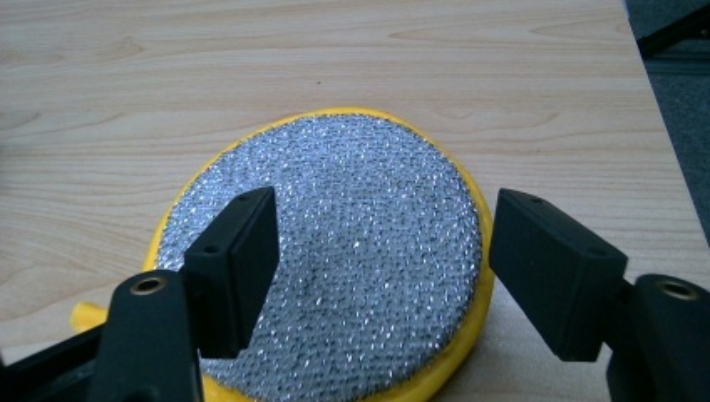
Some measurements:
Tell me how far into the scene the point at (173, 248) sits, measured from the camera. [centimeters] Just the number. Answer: 10.6
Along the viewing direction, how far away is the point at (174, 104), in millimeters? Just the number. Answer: 211
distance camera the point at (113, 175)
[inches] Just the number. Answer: 7.4
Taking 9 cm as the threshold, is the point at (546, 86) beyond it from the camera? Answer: Yes
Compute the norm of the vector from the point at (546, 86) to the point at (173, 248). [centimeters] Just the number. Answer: 17.3
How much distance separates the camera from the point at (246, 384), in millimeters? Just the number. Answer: 99
